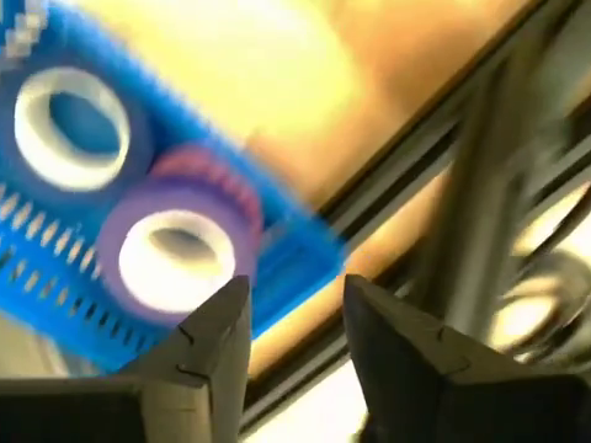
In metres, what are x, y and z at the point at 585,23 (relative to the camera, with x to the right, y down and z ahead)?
(0.108, -0.074, 0.157)

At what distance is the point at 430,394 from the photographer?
0.208 feet

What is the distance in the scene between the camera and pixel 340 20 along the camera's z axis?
0.16m

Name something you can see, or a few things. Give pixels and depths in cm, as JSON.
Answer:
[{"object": "blue tape roll", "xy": [70, 123], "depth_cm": 16.9}, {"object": "purple tape roll", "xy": [177, 251], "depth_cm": 16.2}]

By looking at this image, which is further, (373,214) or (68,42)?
(373,214)

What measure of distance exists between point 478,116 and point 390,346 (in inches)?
4.40

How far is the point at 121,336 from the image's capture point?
0.18 metres

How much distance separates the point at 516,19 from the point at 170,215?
159mm

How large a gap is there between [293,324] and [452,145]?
0.14 m

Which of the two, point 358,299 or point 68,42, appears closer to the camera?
point 358,299

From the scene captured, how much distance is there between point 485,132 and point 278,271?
0.10m

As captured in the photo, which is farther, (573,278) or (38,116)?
(573,278)

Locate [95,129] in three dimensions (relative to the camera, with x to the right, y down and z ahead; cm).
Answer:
(-9.0, -4.1, 17.2)

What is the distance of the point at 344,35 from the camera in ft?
0.54

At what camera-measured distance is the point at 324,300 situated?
0.775 feet

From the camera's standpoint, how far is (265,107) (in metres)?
0.18

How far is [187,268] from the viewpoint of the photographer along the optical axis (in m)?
0.16

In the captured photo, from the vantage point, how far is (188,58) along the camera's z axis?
6.44 inches
